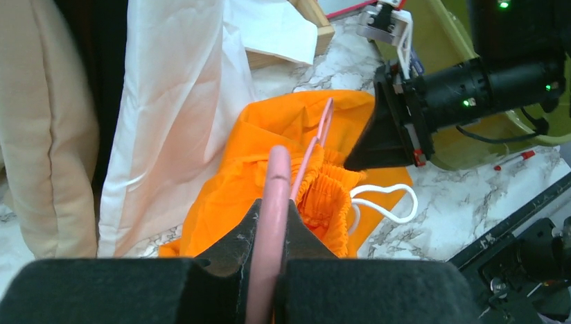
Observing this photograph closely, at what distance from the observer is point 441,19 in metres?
0.400

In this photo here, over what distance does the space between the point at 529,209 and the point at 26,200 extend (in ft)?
2.328

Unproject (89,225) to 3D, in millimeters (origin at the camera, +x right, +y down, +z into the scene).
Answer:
(-174, 57, 266)

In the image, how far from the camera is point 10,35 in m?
0.142

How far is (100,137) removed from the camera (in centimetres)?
26.2

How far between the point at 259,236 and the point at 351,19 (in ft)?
1.989

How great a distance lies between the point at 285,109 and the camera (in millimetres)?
429

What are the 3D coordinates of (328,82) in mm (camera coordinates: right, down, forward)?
(74, -138, 522)

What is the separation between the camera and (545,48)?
226 millimetres

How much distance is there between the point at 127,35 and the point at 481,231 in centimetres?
55.7

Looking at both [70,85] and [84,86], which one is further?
[84,86]

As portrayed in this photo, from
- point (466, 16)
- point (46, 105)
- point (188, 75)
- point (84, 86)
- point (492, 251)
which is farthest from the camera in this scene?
point (466, 16)

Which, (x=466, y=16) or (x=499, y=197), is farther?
(x=466, y=16)

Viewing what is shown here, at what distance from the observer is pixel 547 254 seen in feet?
1.416

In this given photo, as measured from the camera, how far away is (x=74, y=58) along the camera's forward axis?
18.2 cm

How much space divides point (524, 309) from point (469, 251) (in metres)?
0.114

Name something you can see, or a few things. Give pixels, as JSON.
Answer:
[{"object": "pink hanger", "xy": [276, 177]}, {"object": "white drawstring", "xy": [381, 202]}]

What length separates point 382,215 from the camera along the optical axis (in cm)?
44.1
